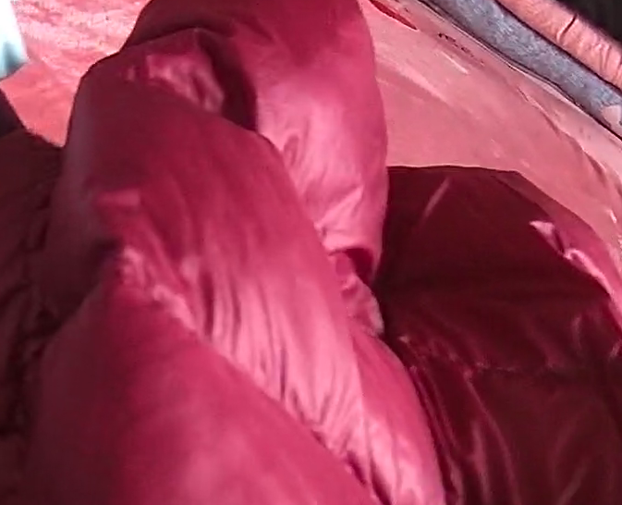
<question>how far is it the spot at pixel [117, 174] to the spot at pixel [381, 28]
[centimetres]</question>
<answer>61.1</answer>
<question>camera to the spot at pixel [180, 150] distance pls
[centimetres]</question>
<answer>11.0</answer>
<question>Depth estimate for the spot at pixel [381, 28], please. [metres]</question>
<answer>0.667</answer>
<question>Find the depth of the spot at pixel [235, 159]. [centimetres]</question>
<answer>11.5</answer>
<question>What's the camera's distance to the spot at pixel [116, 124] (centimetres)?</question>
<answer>11.0</answer>
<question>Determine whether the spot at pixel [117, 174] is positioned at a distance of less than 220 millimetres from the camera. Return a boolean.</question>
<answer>true</answer>
